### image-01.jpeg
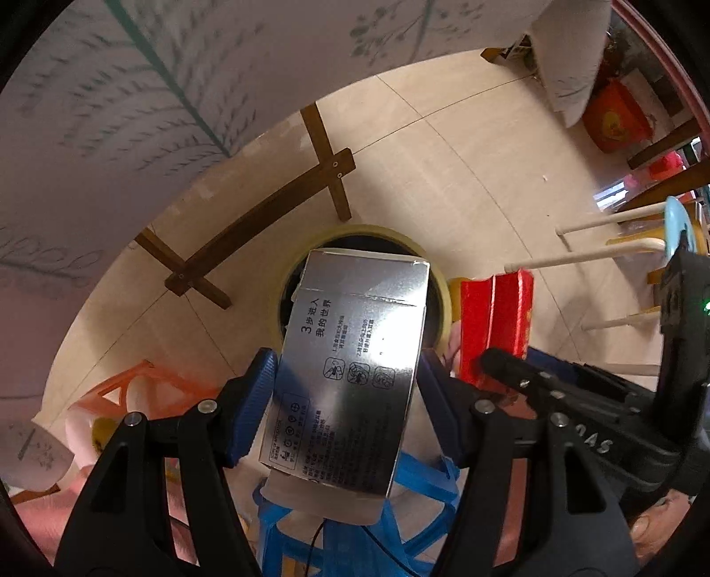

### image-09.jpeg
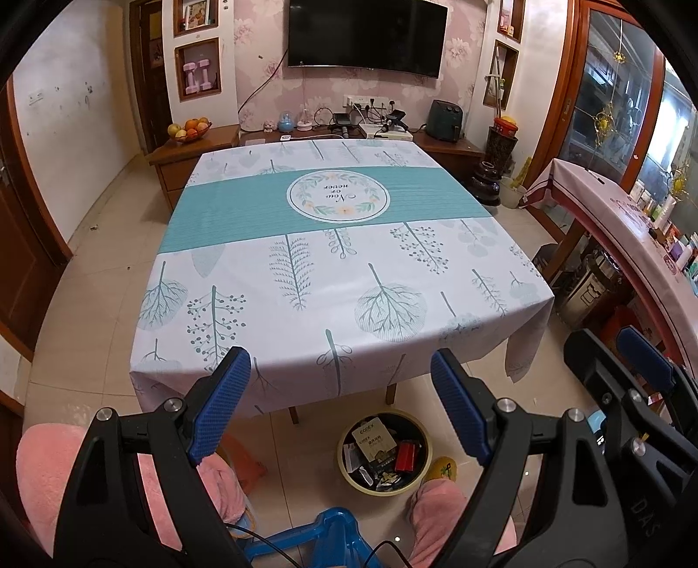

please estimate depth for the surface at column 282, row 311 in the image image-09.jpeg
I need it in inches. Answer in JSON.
{"estimate_in": 13.4}
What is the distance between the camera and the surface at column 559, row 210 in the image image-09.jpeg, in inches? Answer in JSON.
{"estimate_in": 69.7}
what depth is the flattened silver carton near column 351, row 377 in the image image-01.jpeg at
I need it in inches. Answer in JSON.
{"estimate_in": 4.4}
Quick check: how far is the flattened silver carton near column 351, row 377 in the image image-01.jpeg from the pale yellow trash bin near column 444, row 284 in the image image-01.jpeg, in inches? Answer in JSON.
{"estimate_in": 11.7}
